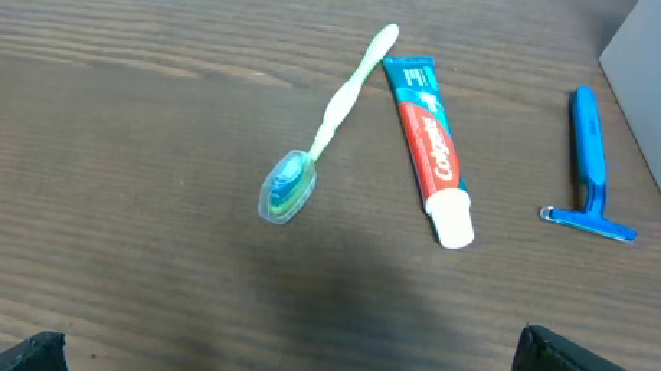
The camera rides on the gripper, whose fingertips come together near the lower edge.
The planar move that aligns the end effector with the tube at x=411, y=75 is 8 cm right and 1 cm up.
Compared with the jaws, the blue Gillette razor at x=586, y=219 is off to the right.
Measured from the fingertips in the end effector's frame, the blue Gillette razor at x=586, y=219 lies 16 cm right, 4 cm down and 13 cm forward.
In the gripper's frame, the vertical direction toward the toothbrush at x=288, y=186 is down.
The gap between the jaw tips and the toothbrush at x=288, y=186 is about 14 cm.
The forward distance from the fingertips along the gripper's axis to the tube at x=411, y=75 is 22 cm.
